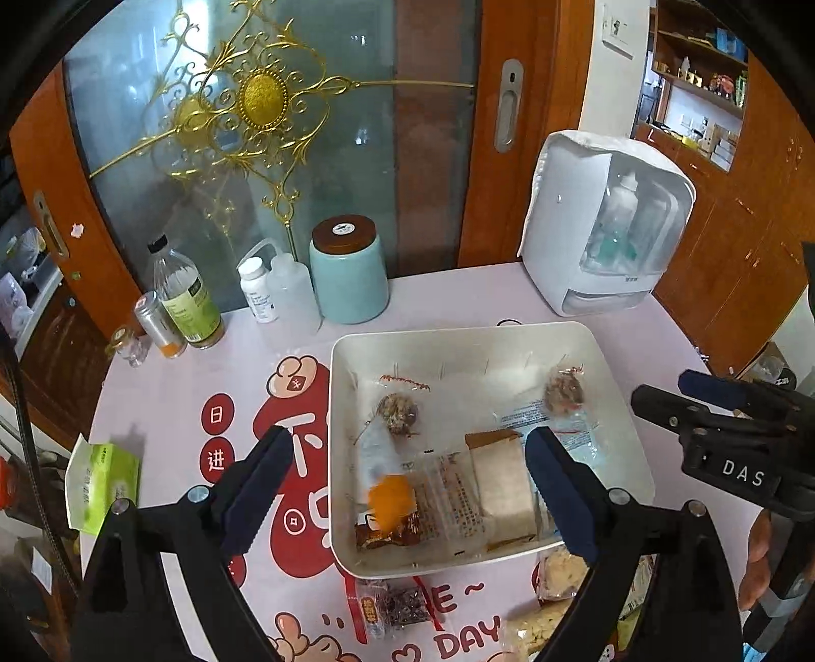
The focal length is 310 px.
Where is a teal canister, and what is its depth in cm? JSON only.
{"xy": [346, 256], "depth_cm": 38.0}
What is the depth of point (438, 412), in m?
0.377
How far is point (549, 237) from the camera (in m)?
0.429
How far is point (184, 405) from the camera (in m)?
0.373
